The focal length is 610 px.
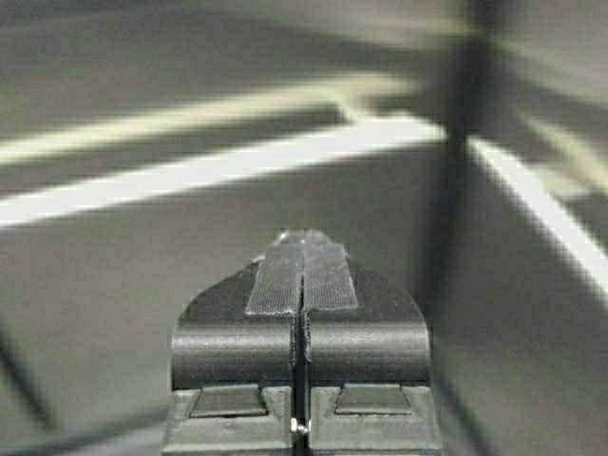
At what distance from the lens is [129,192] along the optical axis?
0.639 m
